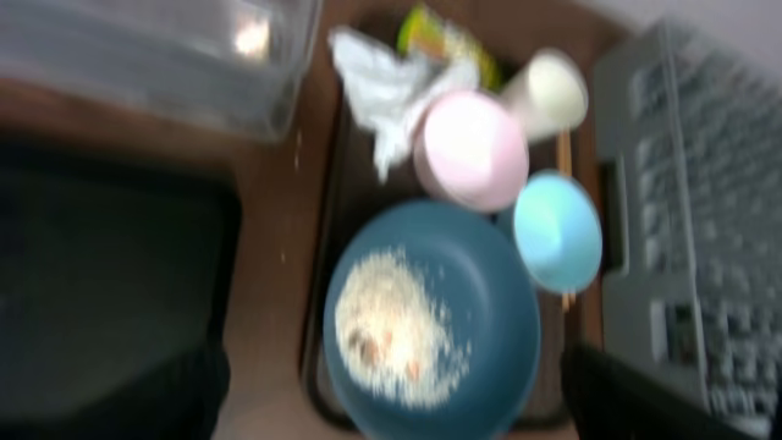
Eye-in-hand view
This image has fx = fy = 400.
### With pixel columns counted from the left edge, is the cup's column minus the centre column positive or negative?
positive

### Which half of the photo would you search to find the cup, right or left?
right

